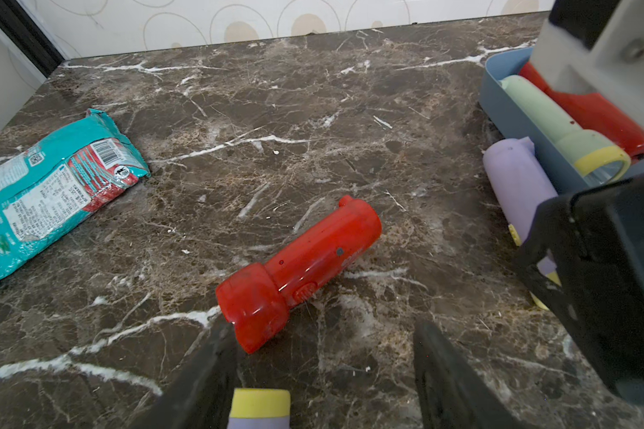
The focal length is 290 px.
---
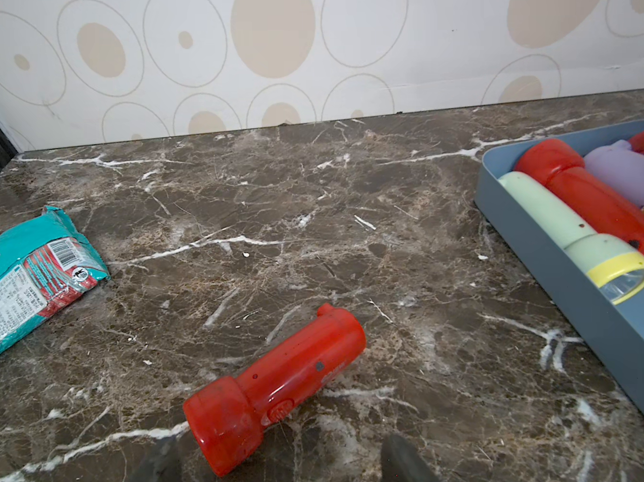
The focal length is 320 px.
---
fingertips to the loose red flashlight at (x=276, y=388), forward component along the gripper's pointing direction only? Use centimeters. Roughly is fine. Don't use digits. eight centimetres
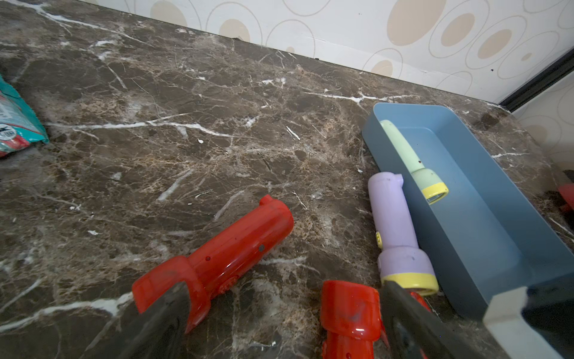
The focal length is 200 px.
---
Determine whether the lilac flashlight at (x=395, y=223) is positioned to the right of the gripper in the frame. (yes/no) yes
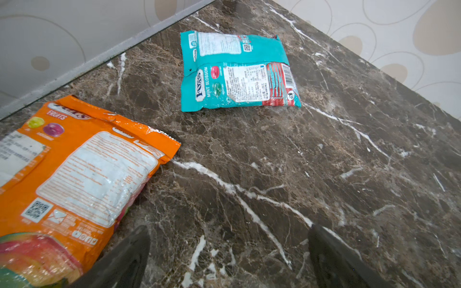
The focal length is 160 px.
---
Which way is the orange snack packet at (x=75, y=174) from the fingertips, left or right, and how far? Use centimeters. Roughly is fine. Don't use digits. twelve centimetres left
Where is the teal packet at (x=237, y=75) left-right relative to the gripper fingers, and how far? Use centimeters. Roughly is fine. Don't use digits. one centimetre right
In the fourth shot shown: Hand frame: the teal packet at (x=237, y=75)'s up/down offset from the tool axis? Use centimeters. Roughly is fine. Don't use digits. seven centimetres up
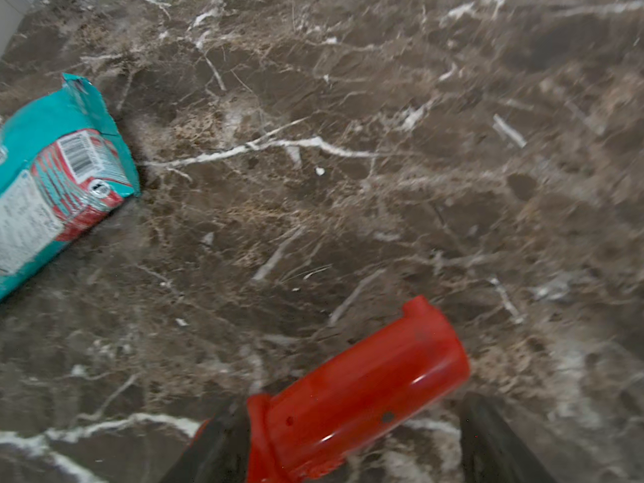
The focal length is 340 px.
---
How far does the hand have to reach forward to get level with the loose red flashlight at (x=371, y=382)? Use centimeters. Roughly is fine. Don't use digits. three centimetres
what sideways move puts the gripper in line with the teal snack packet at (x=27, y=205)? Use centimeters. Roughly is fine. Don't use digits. twenty-two centimetres left
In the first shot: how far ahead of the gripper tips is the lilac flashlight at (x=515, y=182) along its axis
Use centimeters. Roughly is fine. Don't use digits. thirteen centimetres
